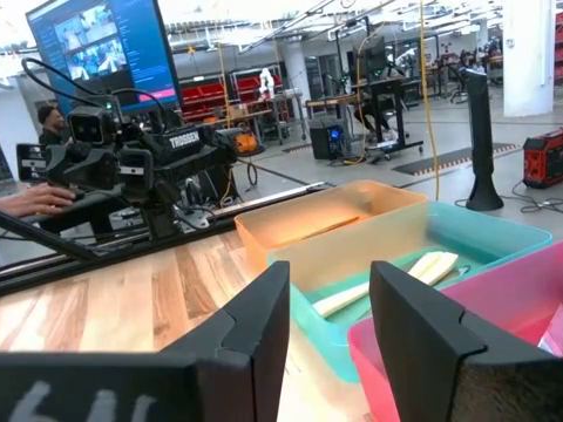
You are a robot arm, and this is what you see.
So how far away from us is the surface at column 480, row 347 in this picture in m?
0.06 meters.

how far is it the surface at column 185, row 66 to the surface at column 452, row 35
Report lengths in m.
3.82 meters.

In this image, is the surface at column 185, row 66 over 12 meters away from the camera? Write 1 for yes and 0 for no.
0

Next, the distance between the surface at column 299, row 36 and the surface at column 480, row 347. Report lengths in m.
6.01 meters.

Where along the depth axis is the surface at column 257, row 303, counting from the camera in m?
0.08 meters.

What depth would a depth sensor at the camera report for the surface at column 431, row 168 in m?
4.00 meters.

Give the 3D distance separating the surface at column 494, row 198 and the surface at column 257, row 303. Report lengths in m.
3.25 meters.

